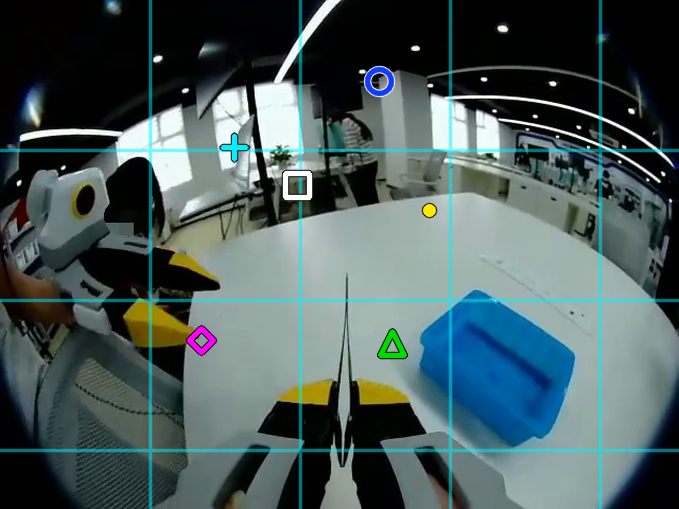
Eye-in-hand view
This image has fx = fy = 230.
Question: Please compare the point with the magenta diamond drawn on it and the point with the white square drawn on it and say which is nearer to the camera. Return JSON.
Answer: {"estimate": "point with the magenta diamond drawn on it"}

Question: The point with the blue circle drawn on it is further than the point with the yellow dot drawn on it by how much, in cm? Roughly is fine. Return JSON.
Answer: {"estimate_cm": 226}

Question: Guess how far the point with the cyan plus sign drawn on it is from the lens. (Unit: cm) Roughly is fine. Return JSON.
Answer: {"estimate_cm": 322}

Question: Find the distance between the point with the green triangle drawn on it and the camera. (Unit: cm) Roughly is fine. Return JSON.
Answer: {"estimate_cm": 26}

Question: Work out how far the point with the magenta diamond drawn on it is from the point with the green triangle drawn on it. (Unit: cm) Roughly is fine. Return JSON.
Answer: {"estimate_cm": 27}

